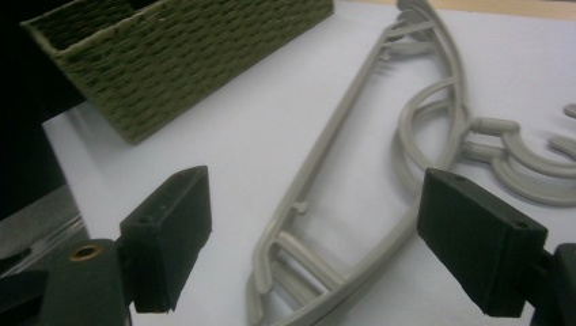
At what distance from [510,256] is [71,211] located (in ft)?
4.88

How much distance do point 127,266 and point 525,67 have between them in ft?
1.19

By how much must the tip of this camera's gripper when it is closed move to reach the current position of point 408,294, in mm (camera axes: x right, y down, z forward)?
(62, 71, 61)

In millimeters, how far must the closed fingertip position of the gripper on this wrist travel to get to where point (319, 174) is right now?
141

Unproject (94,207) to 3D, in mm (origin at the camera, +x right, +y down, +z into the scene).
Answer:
(-193, 44, 293)

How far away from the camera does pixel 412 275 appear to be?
18.0 cm

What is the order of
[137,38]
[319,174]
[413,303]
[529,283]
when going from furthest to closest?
1. [137,38]
2. [319,174]
3. [413,303]
4. [529,283]

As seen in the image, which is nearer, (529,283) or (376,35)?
(529,283)

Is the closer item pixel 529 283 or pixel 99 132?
pixel 529 283

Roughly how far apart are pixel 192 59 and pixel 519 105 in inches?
13.35

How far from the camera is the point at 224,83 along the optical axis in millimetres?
399

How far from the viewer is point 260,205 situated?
0.25 metres

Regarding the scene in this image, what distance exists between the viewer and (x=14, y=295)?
56 millimetres

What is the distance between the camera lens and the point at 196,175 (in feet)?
0.30

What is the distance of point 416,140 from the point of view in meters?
0.25

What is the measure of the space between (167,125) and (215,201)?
6.16 inches

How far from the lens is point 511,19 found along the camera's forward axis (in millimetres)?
345

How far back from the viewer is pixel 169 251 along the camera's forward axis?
7.0cm

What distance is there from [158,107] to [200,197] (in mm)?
299

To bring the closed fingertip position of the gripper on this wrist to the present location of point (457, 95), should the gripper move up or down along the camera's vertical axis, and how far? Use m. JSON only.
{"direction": "up", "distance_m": 0.063}

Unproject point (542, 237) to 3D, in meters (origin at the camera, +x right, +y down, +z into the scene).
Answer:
(0.056, 0.016, 0.065)

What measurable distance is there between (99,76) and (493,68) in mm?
396

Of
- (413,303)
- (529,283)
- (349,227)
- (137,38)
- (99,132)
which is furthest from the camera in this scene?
(99,132)

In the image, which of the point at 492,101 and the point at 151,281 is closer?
the point at 151,281

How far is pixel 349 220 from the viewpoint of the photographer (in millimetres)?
216

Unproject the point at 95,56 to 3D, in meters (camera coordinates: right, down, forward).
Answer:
(-0.188, -0.104, 0.287)

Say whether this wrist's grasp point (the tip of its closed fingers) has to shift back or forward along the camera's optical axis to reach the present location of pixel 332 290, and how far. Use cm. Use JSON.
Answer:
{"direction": "forward", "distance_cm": 4.8}
